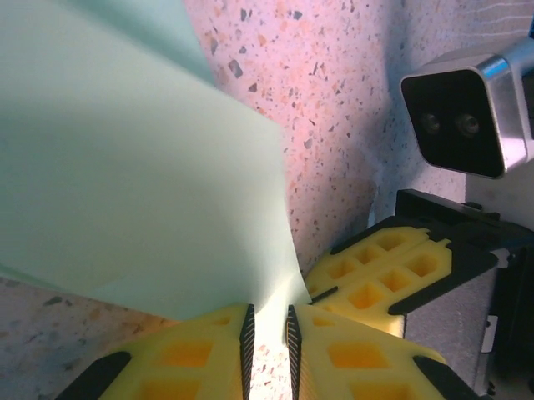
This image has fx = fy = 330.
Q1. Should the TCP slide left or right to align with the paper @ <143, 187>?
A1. Left

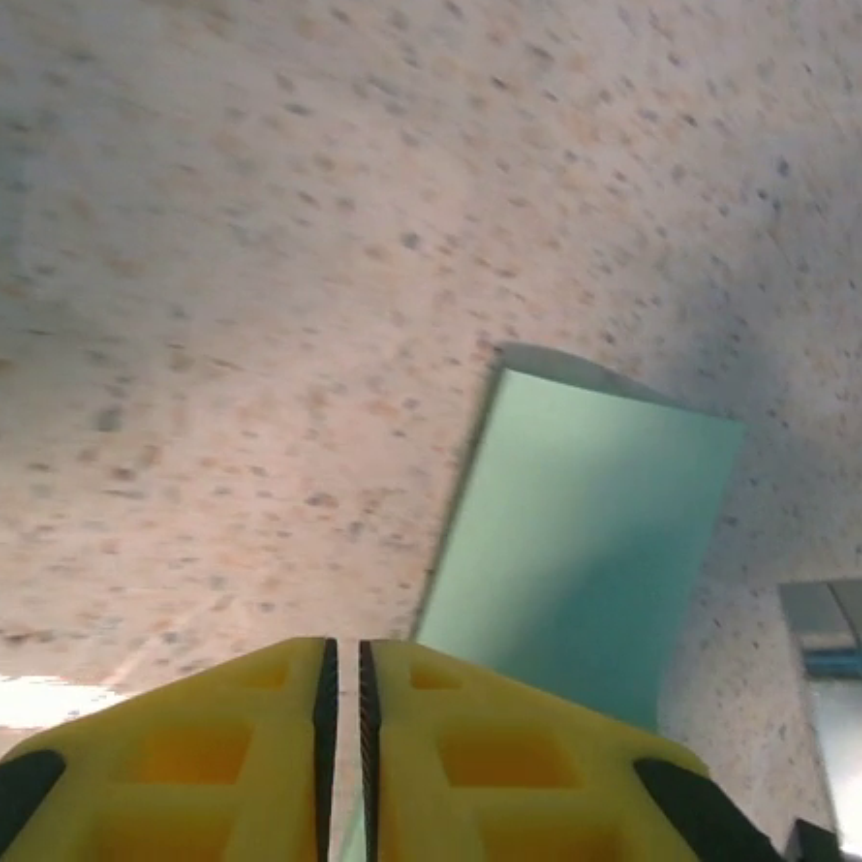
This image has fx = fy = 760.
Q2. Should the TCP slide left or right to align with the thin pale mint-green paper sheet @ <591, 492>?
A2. Right

